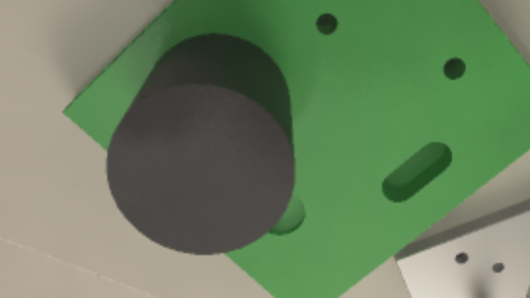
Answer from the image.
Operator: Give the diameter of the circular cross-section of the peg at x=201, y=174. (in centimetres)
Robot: Approximately 5 cm
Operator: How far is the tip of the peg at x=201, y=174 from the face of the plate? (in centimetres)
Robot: Approximately 6 cm
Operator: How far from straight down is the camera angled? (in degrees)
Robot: Approximately 22 deg
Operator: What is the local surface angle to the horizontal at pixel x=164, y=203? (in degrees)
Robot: Approximately 0 deg
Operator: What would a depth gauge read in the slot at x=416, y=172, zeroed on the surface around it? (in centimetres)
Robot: Approximately 1 cm
